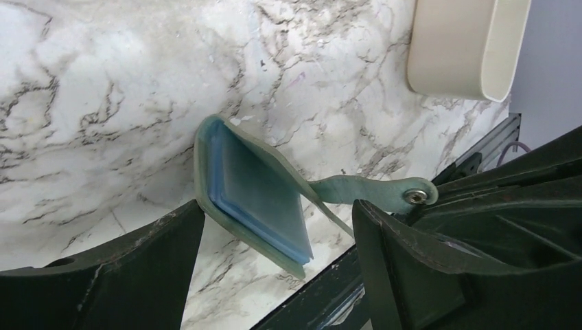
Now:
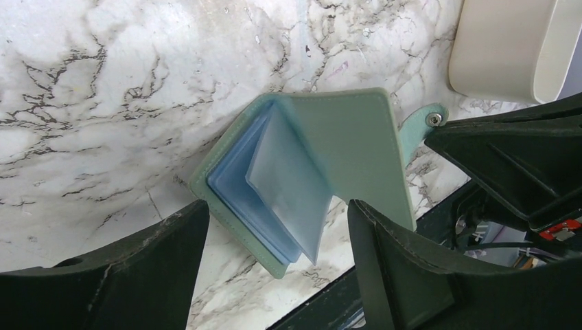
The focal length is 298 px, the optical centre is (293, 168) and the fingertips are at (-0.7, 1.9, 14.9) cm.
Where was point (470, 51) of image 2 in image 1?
[425, 54]
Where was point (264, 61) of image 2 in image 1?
[220, 78]
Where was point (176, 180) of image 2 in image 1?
[140, 198]
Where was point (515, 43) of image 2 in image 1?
[464, 46]
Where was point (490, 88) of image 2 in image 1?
[448, 88]
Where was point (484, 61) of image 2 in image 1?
[438, 63]
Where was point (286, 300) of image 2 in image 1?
[262, 304]
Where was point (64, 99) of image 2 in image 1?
[18, 130]
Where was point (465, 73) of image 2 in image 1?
[423, 75]
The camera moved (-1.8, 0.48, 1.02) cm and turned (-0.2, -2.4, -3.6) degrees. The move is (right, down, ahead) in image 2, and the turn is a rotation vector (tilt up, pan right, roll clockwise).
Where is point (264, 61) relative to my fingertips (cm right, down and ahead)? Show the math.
Match in image 1: (220, 78)
Lens distortion: small
With the camera's turn undone = (220, 78) rotated by (0.2, 2.4, 3.6) degrees = (239, 74)
Shift in x = 239 - 264 = -25 px
Pixels from centre = 239 - 293 = -54 px
Depth = (focal length * move right - pixels from centre * move ahead) / shift = (298 * (-1.8) - (-54) * 1.02) / (-25) = (-536.4 - (-55.08)) / (-25) = -481.32 / (-25) = 19.3 cm
Right of the camera = (x - centre x) * depth / focal length = (264 - 293) * 19.3 / 298 = -1.9 cm
Down from the camera = (y - centre y) * depth / focal length = (61 - 168) * 19.3 / 298 = -6.9 cm
Offset = (right, down, depth) - fingertips = (-1.9, -6.9, 19.3) - (-0.7, 1.9, 14.9) = (-1.2, -8.8, 4.4) cm
Between the fingers? no
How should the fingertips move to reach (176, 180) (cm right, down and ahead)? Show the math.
Match in image 1: (140, 198)
Lens distortion: small
With the camera's turn undone = (140, 198) rotated by (0.2, 2.4, 3.6) degrees = (154, 187)
Shift in x = 154 - 176 = -22 px
Pixels from centre = 154 - 293 = -139 px
Depth = (focal length * move right - pixels from centre * move ahead) / shift = (298 * (-1.8) - (-139) * 1.02) / (-22) = (-536.4 - (-141.78)) / (-22) = -394.62 / (-22) = 17.9 cm
Right of the camera = (x - centre x) * depth / focal length = (176 - 293) * 17.9 / 298 = -7.0 cm
Down from the camera = (y - centre y) * depth / focal length = (180 - 168) * 17.9 / 298 = 0.7 cm
Offset = (right, down, depth) - fingertips = (-7.0, 0.7, 17.9) - (-0.7, 1.9, 14.9) = (-6.3, -1.2, 3.0) cm
Between the fingers? no
